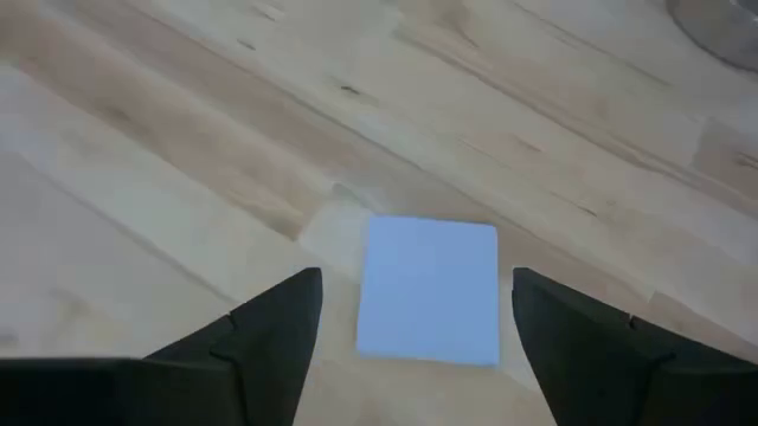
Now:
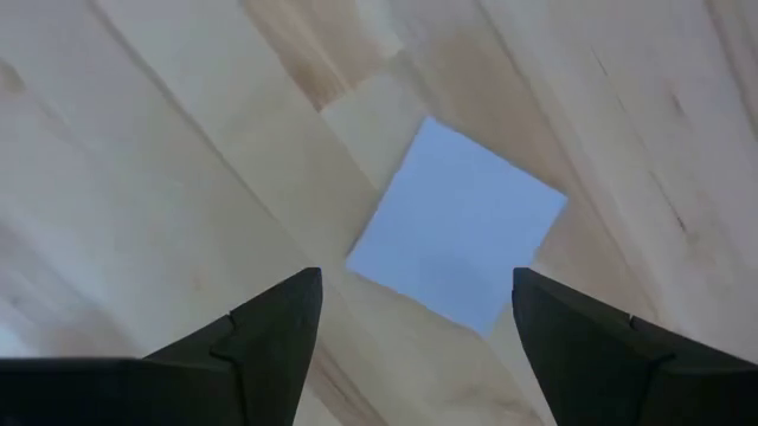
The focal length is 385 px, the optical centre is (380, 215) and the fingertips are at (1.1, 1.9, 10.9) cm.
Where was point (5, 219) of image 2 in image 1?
out of view
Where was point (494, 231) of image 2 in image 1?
[459, 273]
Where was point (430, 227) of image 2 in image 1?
[409, 289]
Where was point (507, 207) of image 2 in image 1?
[458, 251]
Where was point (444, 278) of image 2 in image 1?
[440, 328]
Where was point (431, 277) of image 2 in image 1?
[430, 331]
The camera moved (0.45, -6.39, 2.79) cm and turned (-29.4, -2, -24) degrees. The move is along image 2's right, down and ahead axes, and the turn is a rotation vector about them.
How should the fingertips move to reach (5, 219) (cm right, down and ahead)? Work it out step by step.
In image 1: out of view, so can't triangulate
Depth by eye ≈ 16.4 cm
Right of the camera ≈ -16.2 cm
Down from the camera ≈ 0.2 cm
Offset = (right, down, depth) - fingertips = (-16.2, 0.2, 16.4) - (1.1, 1.9, 10.9) = (-17.3, -1.7, 5.5) cm
Between the fingers? no
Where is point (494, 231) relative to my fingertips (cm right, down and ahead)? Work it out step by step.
In image 1: (459, 273)
Lens distortion: small
Without the rotation = (459, 273) rotated by (29.4, 2, 24) degrees = (487, 107)
Parallax in y = 107 - 231 = -124 px
Pixels from centre = 107 - 215 = -108 px
Depth = (focal length · move down - pixels from centre · move ahead) / parallax = (385 · (-6.39) - (-108) · 2.79) / (-124) = (-2460.15 - (-301.32)) / (-124) = -2158.83 / (-124) = 17.4 cm
Right of the camera = (x - centre x) · depth / focal length = (494 - 380) · 17.4 / 385 = 5.2 cm
Down from the camera = (y - centre y) · depth / focal length = (231 - 215) · 17.4 / 385 = 0.7 cm
Offset = (right, down, depth) - fingertips = (5.2, 0.7, 17.4) - (1.1, 1.9, 10.9) = (4.1, -1.2, 6.5) cm
Between the fingers? no
